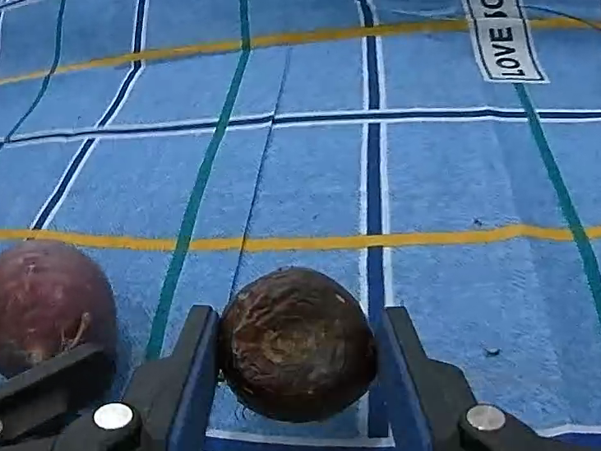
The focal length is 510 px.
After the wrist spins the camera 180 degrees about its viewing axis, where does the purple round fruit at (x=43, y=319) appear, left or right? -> Right
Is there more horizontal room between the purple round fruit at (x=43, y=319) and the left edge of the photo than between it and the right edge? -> No
